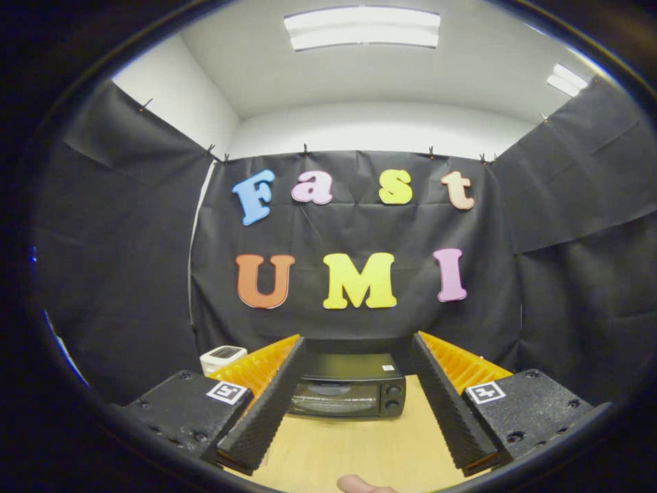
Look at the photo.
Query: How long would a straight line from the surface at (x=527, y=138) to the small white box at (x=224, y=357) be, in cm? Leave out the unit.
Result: 194.5
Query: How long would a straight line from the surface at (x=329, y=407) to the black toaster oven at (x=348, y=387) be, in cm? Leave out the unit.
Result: 9.6
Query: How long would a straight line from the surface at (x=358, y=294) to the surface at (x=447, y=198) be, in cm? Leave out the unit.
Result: 80.5
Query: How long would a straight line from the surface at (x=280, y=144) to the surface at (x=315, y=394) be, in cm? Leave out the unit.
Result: 189.5
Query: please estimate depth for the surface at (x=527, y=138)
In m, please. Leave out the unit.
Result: 0.722
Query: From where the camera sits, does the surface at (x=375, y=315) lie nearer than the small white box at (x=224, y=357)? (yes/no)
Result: no
